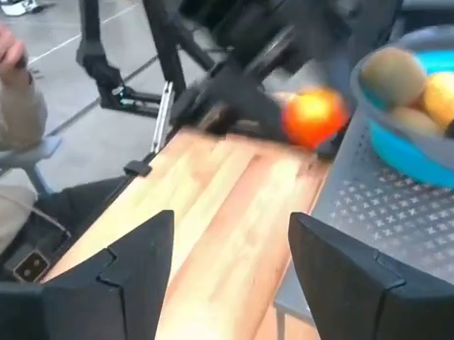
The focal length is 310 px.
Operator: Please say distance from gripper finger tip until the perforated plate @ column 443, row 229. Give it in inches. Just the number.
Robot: 10
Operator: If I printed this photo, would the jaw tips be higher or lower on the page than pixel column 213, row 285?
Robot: higher
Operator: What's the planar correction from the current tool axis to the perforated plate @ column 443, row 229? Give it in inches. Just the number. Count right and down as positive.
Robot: [8, 3]
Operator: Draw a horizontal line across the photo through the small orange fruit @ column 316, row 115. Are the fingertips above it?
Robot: no
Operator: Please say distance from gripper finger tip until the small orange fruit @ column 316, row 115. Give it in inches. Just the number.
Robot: 4
